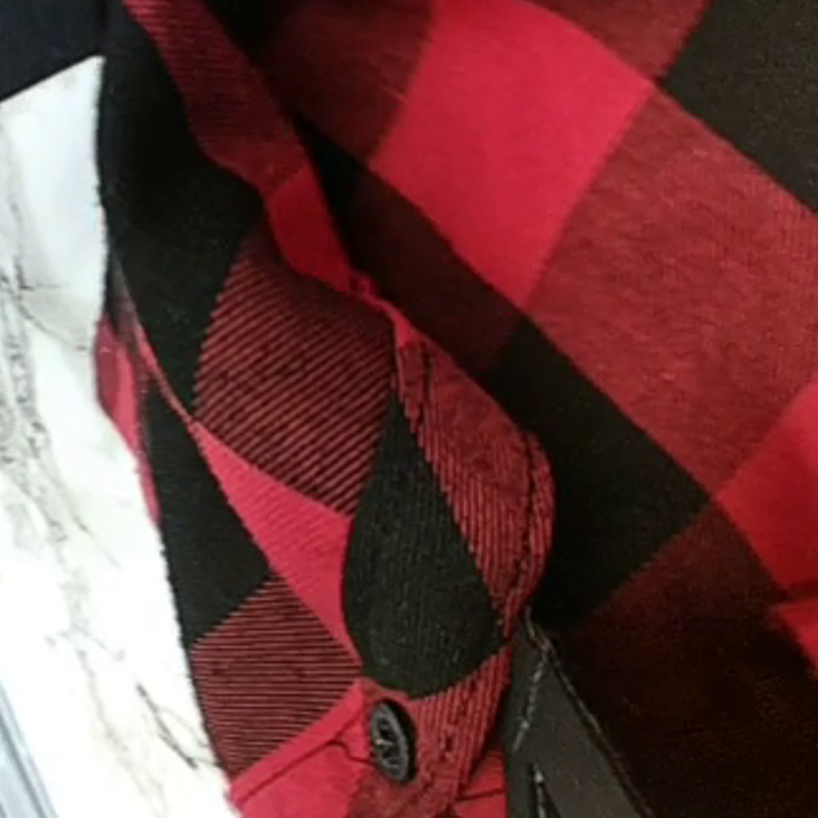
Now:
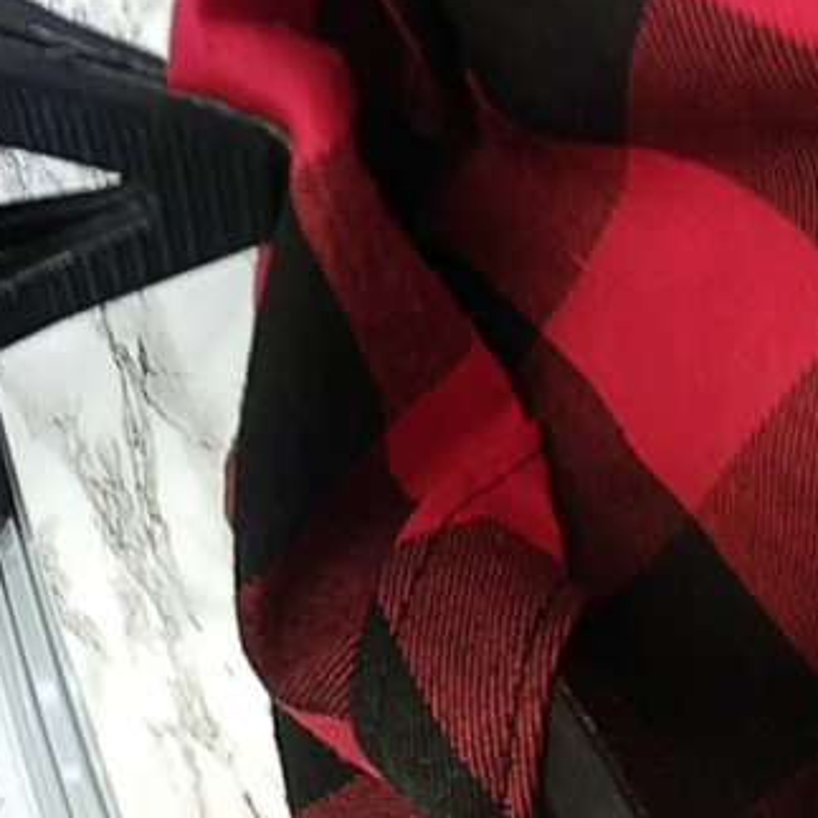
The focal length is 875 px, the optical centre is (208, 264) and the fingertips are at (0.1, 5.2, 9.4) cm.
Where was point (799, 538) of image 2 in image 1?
[622, 312]
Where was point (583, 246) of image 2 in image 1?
[400, 82]
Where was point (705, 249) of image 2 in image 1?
[507, 66]
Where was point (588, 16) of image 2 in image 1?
out of view
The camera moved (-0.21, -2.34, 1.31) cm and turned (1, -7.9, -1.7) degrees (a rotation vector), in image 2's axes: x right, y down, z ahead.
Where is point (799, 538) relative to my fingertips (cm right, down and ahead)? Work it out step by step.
Same point in image 1: (622, 312)
Lens distortion: too large to triangulate
Depth ≈ 8.4 cm
Right of the camera ≈ 7.0 cm
Down from the camera ≈ 3.3 cm
From the fingertips = (right, down, depth) - fingertips = (7.0, 3.3, 8.4) - (0.1, 5.2, 9.4) = (6.9, -1.9, -1.0) cm
Would closing now pinch that exact spot? no
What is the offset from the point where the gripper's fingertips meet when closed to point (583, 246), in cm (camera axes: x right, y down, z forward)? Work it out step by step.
Same point in image 1: (400, 82)
Lens distortion: large, but it has little effect on this depth
Without the rotation = (400, 82) rotated by (-1, 7.9, 1.7) degrees = (536, 98)
Disparity in y = 98 - 246 = -148 px
Pixels from centre = 98 - 264 = -166 px
Depth = (focal length * move down - pixels from centre * move ahead) / disparity = (875 * (-2.34) - (-166) * 1.31) / (-148) = (-2047.5 - (-217.46)) / (-148) = -1830.04 / (-148) = 12.4 cm
Right of the camera ≈ 5.7 cm
Down from the camera ≈ -0.3 cm
From the fingertips = (right, down, depth) - fingertips = (5.7, -0.3, 12.4) - (0.1, 5.2, 9.4) = (5.6, -5.5, 3.0) cm
Would closing now pinch that exact spot? no
